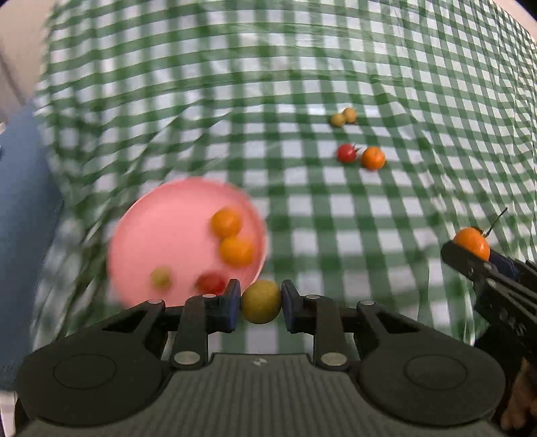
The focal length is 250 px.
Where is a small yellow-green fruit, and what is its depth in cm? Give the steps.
Position in the image: (261, 306)
Edges: (261, 279), (261, 324)
Size in pixels = 324 - 279 = 45 px
Physical size ≈ 2.4 cm
Distance = focal length × physical size / size in pixels = 250 × 2.4 / 45 = 13.3 cm
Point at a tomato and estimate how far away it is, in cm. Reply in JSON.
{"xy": [346, 153], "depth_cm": 36.9}
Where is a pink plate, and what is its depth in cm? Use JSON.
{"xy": [161, 232], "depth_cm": 30.9}
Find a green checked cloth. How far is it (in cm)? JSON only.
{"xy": [336, 208], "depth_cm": 33.5}
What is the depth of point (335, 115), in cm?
41.7
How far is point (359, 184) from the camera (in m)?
0.36
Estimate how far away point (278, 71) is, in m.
0.45
